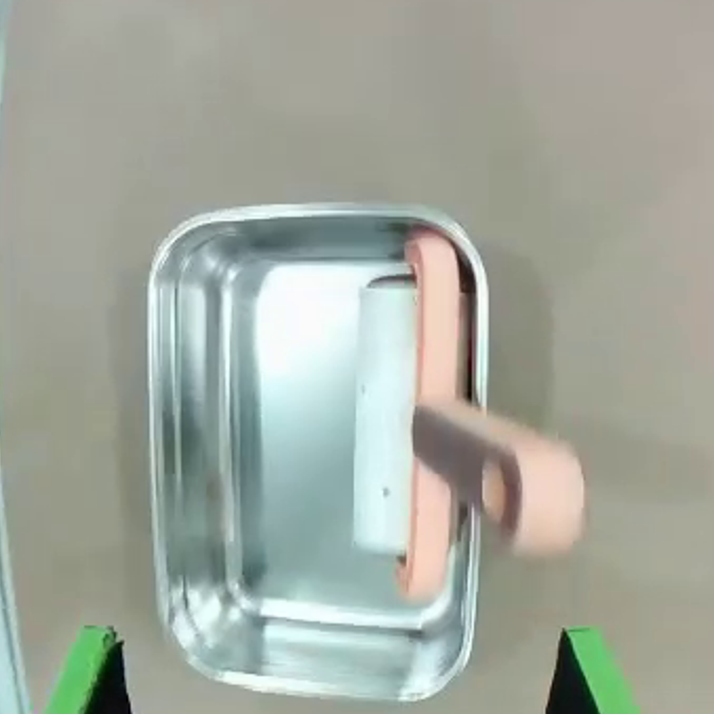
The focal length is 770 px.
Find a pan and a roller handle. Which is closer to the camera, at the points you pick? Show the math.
Pan: pixel (188, 464), depth ≈ 31.8 cm
Roller handle: pixel (506, 483), depth ≈ 16.9 cm
Compare the depths: 16.9 < 31.8
Answer: roller handle
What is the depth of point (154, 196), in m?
0.33
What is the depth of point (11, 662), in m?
0.57
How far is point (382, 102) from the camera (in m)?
0.31
